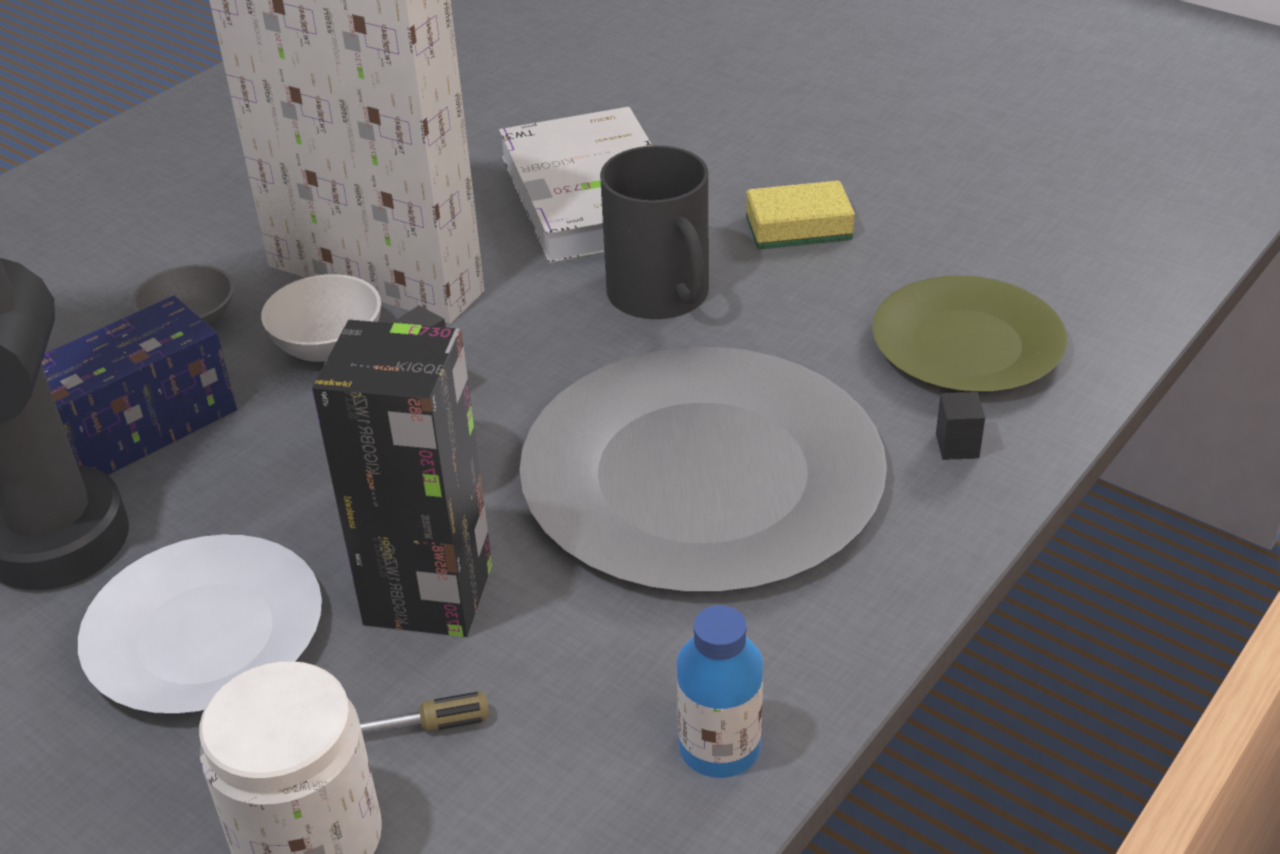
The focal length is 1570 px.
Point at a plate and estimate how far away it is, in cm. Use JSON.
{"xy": [969, 333], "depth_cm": 126.2}
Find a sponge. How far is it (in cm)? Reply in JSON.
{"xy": [799, 214], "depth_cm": 135.8}
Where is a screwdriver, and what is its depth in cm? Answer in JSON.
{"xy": [436, 714], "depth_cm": 96.4}
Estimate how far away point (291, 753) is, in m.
0.825
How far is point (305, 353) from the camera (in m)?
1.235
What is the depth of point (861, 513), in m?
1.093
